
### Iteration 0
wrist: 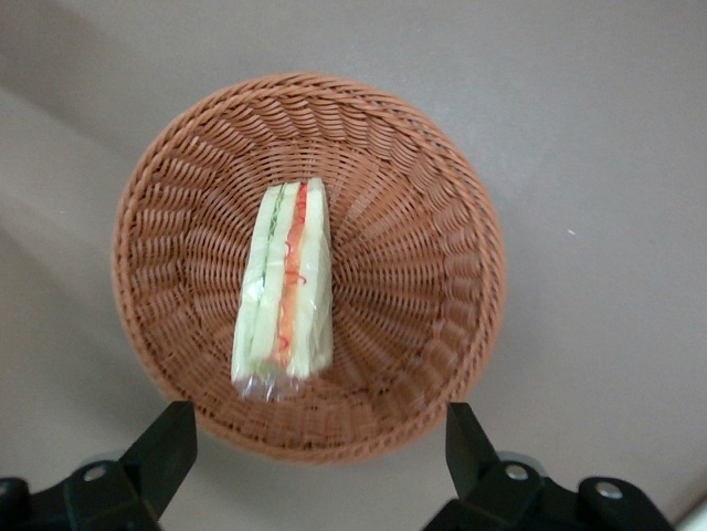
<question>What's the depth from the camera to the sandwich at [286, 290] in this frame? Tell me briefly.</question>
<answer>Maybe 26.7 centimeters.</answer>
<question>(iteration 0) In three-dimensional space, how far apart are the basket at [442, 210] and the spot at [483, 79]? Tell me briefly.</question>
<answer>Straight line: 10.4 centimeters.</answer>

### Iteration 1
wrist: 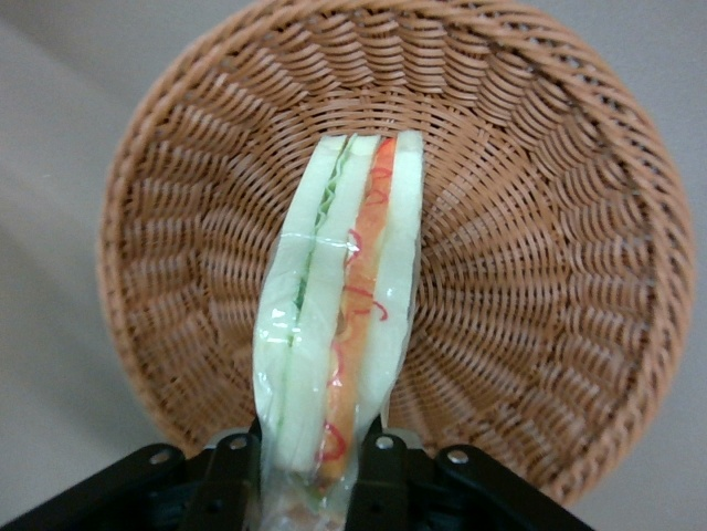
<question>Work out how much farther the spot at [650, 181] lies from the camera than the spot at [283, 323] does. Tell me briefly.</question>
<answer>By about 3.7 centimeters.</answer>
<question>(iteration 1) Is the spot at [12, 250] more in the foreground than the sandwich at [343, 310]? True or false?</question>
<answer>false</answer>
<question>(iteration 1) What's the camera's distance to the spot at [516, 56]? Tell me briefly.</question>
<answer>Roughly 17.8 centimeters.</answer>
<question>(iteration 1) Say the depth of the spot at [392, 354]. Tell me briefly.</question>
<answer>It's about 14.0 centimeters away.</answer>
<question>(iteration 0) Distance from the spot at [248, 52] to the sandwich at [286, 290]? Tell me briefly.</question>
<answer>Looks like 19.9 centimeters.</answer>
